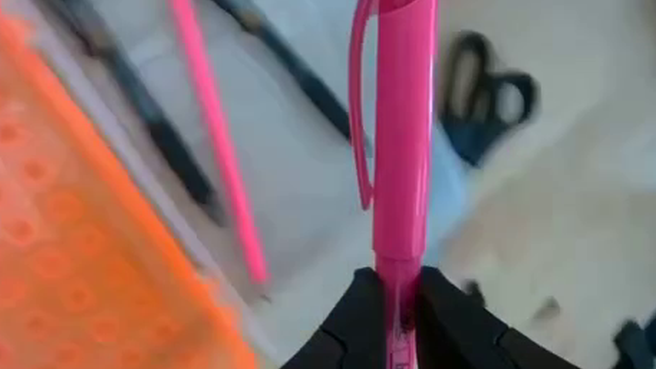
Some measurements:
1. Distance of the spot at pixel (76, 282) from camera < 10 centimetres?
no
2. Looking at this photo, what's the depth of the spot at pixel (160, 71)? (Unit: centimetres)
21.2 centimetres
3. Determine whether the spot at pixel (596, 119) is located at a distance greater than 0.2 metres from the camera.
yes
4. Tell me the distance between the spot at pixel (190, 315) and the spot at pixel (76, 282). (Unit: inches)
1.9 inches
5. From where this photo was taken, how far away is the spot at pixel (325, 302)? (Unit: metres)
0.244 metres
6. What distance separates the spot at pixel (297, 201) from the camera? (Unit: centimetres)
23.9 centimetres
